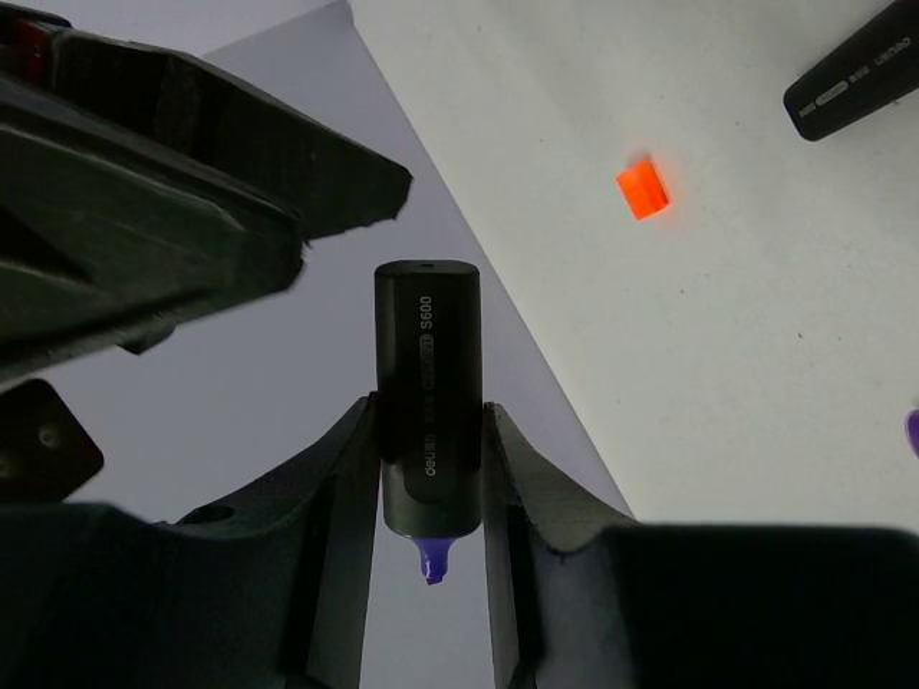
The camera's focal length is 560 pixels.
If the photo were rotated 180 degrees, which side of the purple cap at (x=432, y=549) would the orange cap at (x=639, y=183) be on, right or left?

Left

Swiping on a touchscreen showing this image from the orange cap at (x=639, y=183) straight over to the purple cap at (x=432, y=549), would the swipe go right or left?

Left

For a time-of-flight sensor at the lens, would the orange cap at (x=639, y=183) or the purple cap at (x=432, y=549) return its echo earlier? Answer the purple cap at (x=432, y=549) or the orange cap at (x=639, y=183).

The purple cap

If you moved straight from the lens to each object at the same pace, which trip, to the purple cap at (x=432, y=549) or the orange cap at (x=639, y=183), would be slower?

The orange cap

